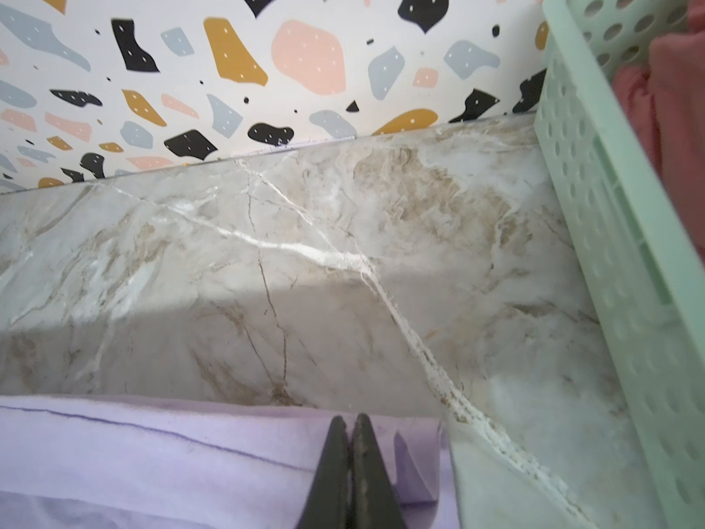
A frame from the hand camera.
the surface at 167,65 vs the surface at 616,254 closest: the surface at 616,254
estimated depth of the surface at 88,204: 341 mm
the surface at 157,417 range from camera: 137 mm
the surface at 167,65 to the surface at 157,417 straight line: 259 mm
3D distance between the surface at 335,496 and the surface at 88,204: 426 mm
